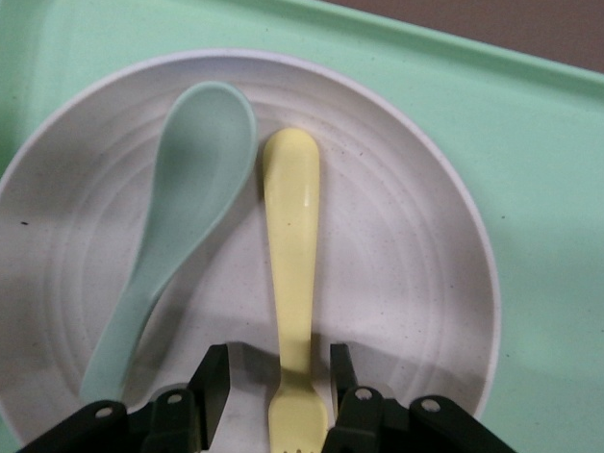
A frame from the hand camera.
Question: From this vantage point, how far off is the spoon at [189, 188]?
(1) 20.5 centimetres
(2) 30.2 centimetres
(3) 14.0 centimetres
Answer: 3

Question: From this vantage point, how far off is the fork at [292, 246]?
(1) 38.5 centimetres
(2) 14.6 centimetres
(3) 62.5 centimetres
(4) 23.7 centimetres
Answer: 2

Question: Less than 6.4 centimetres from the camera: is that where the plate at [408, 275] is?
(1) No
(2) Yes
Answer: 1

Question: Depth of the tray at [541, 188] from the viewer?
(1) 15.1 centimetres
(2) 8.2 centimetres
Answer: 1

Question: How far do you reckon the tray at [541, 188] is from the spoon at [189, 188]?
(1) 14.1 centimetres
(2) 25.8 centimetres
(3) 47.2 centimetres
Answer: 1

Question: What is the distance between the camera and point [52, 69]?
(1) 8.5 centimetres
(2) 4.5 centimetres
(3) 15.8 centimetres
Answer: 3

